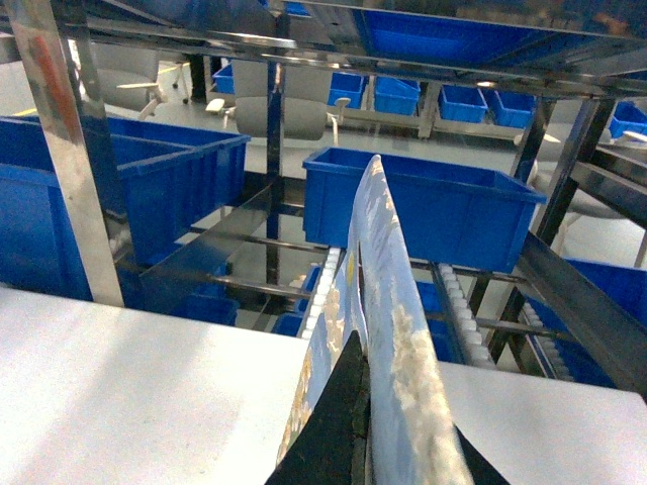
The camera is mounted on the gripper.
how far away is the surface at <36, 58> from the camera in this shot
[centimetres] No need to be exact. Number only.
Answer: 31
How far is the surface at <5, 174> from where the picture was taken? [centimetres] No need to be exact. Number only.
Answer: 46
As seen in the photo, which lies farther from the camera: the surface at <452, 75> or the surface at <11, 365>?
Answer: surface at <452, 75>
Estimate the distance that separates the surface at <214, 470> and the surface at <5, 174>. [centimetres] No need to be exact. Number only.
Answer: 41
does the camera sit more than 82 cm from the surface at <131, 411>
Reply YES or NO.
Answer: NO
